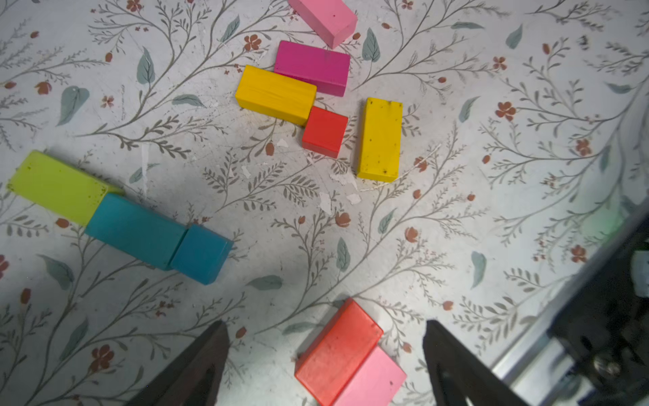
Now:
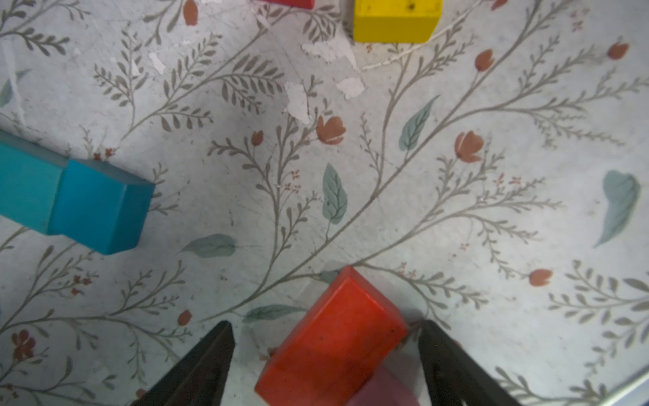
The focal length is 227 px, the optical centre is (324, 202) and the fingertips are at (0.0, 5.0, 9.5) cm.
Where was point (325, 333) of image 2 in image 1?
[339, 335]
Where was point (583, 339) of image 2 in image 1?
[470, 340]
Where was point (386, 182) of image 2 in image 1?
[371, 249]
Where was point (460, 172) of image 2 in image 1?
[407, 246]
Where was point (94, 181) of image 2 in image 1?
[206, 238]
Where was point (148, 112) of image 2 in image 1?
[235, 198]
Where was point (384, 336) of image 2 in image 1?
[372, 336]
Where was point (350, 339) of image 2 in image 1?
[353, 338]
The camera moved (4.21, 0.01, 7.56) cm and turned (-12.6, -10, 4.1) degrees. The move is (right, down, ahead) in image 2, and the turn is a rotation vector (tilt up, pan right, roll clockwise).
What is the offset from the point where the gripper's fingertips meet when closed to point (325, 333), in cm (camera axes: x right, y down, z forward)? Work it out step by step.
Same point in image 1: (339, 335)
Lens distortion: small
Without the rotation = (339, 335) rotated by (12.6, 10, -4.1) degrees = (384, 275)
Disparity in x = 384 - 325 = 59 px
Pixels from centre = 384 - 324 = 60 px
Depth = (focal length * move right - pixels from centre * move ahead) / disparity = (227 * 4.21 - 60 * 7.56) / 59 = (955.67 - 453.6) / 59 = 502.07 / 59 = 8.5 cm
Right of the camera: about 0.0 cm
Down from the camera: about 4.6 cm
From the fingertips = (right, down, depth) - fingertips = (0.0, 4.6, 8.5) - (0.0, 5.0, 9.5) = (0.0, -0.4, -1.0) cm
Between the fingers? yes
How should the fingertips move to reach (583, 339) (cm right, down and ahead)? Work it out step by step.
Same point in image 1: (470, 340)
Lens distortion: small
Without the rotation = (470, 340) rotated by (12.6, 10, -4.1) degrees = (522, 280)
Disparity in x = 522 - 583 = -61 px
Pixels from centre = 522 - 324 = 198 px
Depth = (focal length * move right - pixels from centre * move ahead) / disparity = (227 * 4.21 - 198 * 7.56) / (-61) = (955.67 - 1496.88) / (-61) = -541.21 / (-61) = 8.9 cm
Right of the camera: about 10.2 cm
Down from the camera: about 5.0 cm
From the fingertips = (right, down, depth) - fingertips = (10.2, 5.0, 8.9) - (0.0, 5.0, 9.5) = (10.2, 0.0, -0.6) cm
Between the fingers? no
